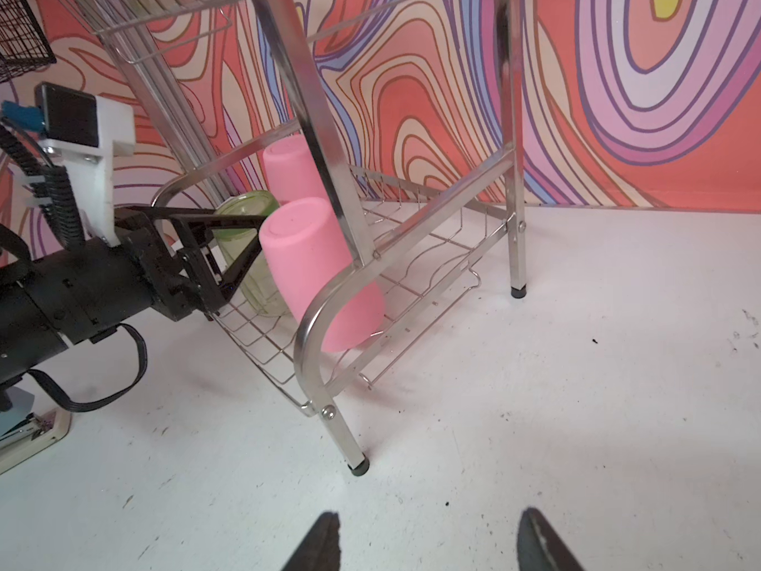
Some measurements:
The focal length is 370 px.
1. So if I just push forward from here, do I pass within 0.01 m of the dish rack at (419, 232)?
no
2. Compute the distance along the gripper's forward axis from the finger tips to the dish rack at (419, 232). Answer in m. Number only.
0.184
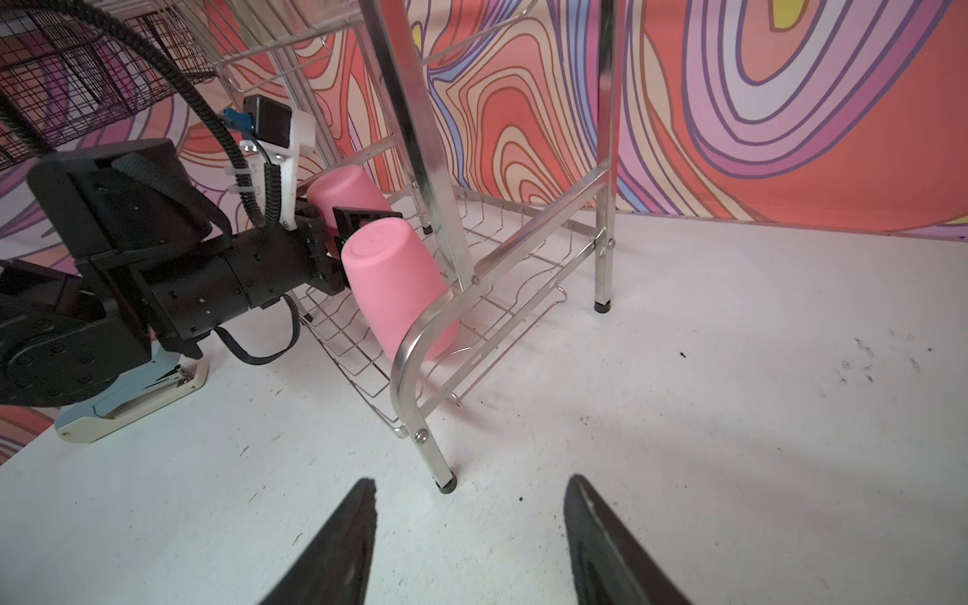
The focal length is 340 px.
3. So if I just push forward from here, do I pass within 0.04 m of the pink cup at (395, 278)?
no
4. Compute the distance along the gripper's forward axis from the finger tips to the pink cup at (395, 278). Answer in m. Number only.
0.179
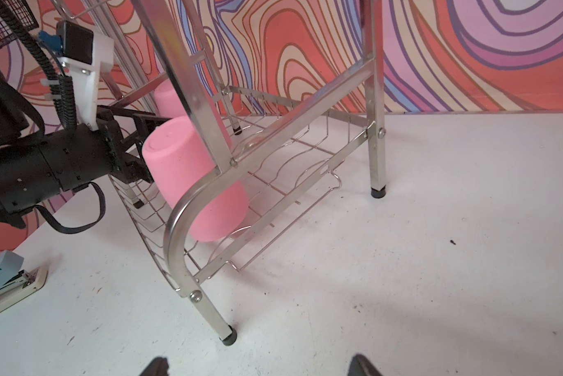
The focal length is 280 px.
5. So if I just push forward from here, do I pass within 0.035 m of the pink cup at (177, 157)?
no
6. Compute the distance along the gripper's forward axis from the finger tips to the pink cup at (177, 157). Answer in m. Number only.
0.170
